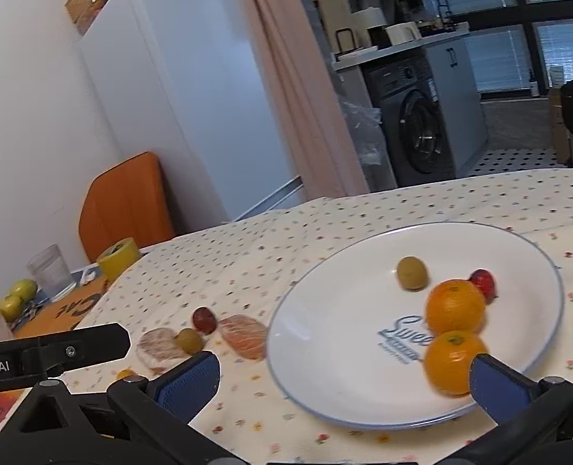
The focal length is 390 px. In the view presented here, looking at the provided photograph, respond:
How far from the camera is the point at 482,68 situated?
236.7cm

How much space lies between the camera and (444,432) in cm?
18.7

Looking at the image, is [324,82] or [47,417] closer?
[47,417]

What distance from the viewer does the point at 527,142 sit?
228.9 cm

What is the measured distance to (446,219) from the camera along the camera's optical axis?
401 mm

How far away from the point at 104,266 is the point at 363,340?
525mm

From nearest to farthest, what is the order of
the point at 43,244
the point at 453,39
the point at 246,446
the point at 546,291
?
1. the point at 546,291
2. the point at 246,446
3. the point at 43,244
4. the point at 453,39

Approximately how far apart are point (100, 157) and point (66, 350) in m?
1.420

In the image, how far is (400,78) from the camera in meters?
1.718

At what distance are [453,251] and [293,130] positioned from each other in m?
1.068

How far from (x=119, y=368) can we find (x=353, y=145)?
3.911 feet

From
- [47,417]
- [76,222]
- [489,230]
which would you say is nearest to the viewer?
[47,417]

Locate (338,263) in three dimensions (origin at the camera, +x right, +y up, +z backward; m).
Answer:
(0.045, -0.027, -0.338)

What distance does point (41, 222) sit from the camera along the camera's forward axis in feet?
4.088

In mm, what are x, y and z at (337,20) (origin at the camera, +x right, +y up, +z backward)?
(200, 968, -1576)

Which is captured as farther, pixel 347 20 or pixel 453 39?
pixel 453 39

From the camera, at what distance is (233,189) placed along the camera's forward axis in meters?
1.180

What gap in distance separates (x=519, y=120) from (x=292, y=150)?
1884mm

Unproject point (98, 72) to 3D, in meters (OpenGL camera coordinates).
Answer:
(-0.719, 0.602, -1.255)

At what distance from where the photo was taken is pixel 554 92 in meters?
1.836

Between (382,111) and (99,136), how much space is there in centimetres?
118.9

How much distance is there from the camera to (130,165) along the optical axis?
127.8cm

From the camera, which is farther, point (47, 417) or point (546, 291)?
point (546, 291)
